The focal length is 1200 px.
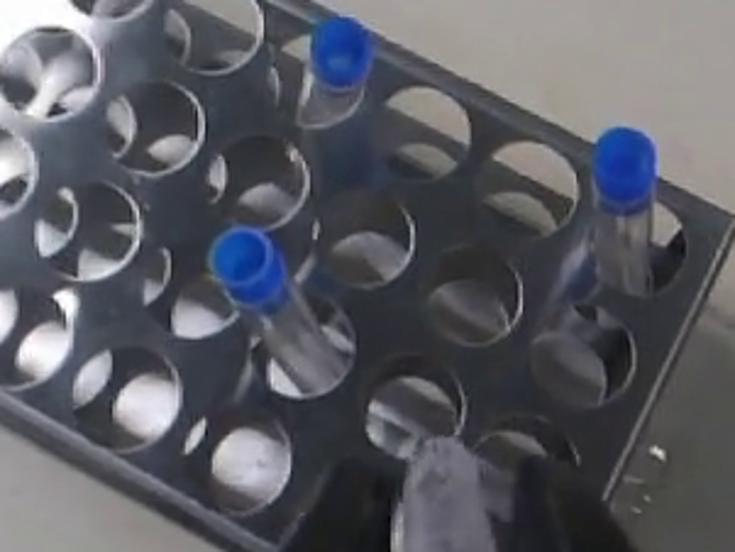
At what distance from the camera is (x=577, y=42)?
35.6 centimetres

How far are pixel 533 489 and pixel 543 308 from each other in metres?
0.140

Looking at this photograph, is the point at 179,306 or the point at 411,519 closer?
the point at 411,519

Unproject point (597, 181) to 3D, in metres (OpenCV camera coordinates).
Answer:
(0.043, -0.017, 0.220)

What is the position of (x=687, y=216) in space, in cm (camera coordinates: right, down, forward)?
(6.8, -1.3, 25.0)

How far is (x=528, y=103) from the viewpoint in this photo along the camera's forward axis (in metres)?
0.352

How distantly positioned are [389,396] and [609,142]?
7.6 centimetres

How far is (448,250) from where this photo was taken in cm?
25.1

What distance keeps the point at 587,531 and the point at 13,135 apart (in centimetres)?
19.5

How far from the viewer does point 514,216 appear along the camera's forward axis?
0.262m

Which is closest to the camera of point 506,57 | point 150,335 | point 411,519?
point 411,519

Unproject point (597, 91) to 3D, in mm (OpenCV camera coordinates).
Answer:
(68, -55, 352)

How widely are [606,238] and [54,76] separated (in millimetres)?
125

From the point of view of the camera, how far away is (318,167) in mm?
258

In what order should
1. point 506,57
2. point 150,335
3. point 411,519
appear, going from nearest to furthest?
point 411,519, point 150,335, point 506,57

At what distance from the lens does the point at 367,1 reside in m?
0.362

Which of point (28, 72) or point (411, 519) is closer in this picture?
point (411, 519)

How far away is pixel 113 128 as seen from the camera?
26.4 cm

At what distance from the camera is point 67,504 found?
329mm

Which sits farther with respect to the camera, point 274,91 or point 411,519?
point 274,91

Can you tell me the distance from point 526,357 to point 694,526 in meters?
0.107

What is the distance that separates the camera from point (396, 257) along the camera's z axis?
0.260m
